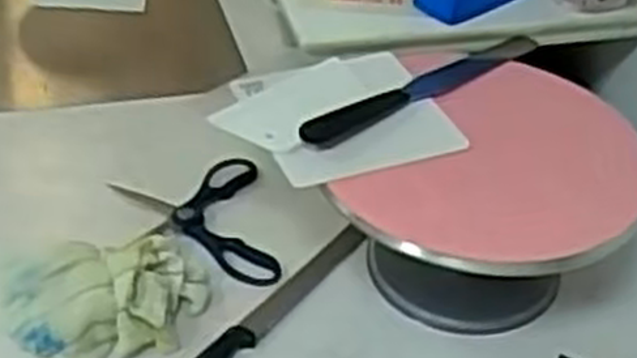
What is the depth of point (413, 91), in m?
0.97
